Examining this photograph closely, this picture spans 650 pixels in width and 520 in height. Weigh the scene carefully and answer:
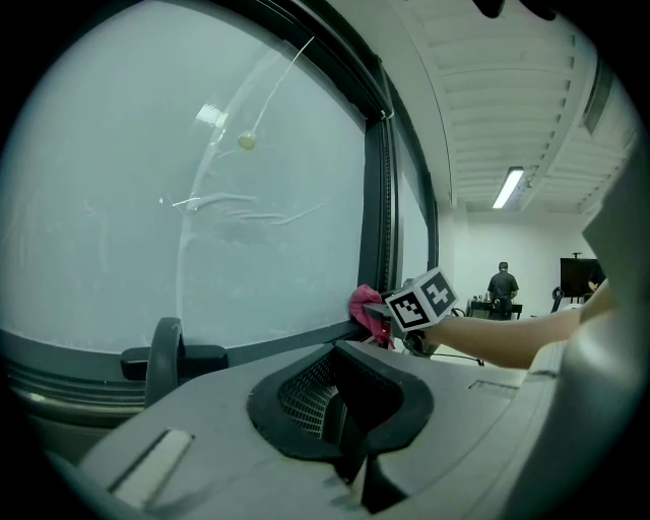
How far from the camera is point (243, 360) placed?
0.529ft

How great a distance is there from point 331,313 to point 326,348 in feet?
0.832

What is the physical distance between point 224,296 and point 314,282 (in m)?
0.164

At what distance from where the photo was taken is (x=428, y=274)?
0.644 ft

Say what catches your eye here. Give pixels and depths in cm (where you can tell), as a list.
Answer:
- handle [166,359]
- cloth [365,295]: 34.3 cm
- person [502,285]

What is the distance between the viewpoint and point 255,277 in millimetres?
213

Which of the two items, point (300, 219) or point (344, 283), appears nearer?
point (300, 219)

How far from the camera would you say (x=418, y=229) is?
114.5 centimetres

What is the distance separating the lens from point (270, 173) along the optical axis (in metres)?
0.221

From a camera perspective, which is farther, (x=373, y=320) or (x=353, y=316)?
(x=353, y=316)

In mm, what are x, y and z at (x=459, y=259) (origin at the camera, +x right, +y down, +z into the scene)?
(2035, -17, 1916)

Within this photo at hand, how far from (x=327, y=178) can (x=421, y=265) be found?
1.309 metres

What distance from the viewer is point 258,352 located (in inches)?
7.39

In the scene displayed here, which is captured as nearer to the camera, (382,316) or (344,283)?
(382,316)

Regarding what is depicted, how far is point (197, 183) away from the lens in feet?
0.479

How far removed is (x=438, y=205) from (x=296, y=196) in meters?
2.840

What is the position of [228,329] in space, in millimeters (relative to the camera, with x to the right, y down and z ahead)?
(-136, 96, 180)

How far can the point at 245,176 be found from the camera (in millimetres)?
192
